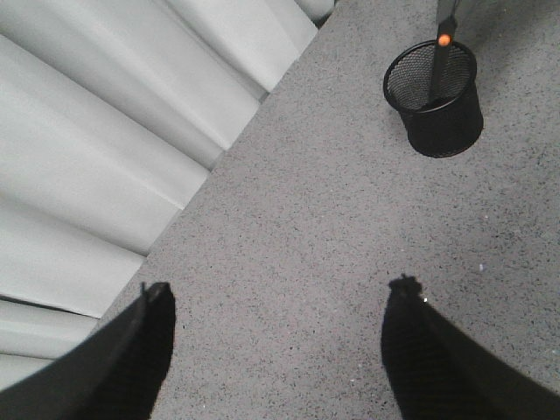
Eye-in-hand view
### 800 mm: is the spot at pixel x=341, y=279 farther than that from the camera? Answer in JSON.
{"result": false}

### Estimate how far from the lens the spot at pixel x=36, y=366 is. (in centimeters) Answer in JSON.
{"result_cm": 56.9}

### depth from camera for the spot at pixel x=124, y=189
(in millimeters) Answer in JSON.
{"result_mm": 555}

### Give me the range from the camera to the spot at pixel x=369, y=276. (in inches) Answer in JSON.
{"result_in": 18.3}

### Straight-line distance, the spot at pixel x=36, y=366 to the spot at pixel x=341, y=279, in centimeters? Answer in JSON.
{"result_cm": 41.8}

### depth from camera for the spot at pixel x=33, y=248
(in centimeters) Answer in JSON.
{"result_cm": 50.3}

